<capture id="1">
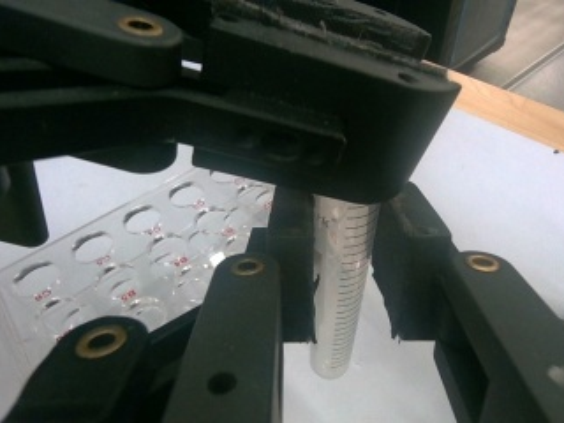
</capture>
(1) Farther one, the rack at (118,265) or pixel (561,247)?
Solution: Pixel (561,247).
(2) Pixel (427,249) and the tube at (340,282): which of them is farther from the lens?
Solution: The tube at (340,282).
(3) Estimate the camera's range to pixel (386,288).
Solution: 8.6 centimeters.
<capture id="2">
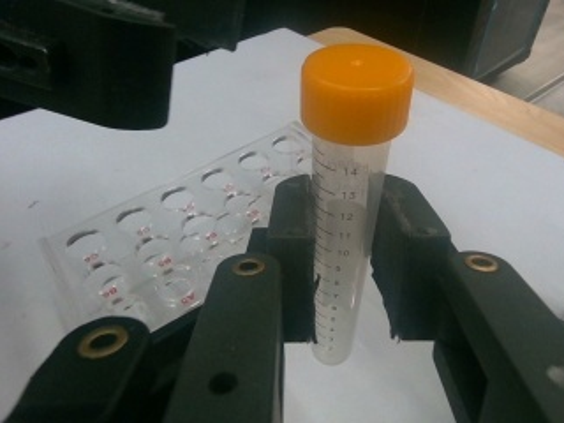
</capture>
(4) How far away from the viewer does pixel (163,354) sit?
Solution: 6.7 centimeters.
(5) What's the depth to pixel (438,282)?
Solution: 7.3 centimeters.
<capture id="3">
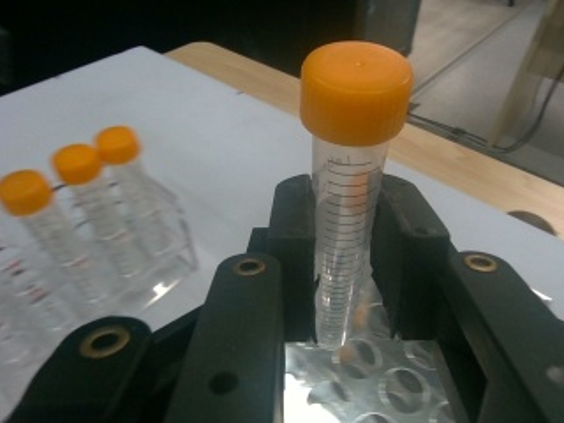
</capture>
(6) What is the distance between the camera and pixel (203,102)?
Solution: 45.9 centimeters.
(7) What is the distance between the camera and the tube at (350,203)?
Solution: 7.9 centimeters.
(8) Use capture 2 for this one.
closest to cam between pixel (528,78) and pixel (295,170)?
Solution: Pixel (295,170).
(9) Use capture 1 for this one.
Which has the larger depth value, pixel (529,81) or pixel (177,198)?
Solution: Pixel (529,81).
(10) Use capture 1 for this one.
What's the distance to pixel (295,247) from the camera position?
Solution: 7.6 centimeters.
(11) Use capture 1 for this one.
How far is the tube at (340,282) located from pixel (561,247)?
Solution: 21.8 centimeters.
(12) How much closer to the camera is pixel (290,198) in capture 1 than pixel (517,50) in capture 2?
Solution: 153.9 centimeters.
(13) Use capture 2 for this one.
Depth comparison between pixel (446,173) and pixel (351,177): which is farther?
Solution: Pixel (446,173).
